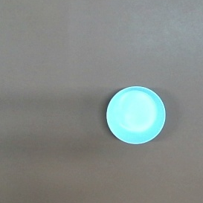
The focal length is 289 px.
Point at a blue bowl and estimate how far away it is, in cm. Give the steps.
Location: (134, 115)
Opposite edges: (106, 115), (166, 115)
Size in the image = 166 − 106 = 60 px
Actual size ≈ 12.6 cm
Depth = focal length × actual size / size in the image = 289 × 12.6 / 60 = 60.7 cm
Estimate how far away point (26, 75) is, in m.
0.621
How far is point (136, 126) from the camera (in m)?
0.621
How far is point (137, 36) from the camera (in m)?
0.597
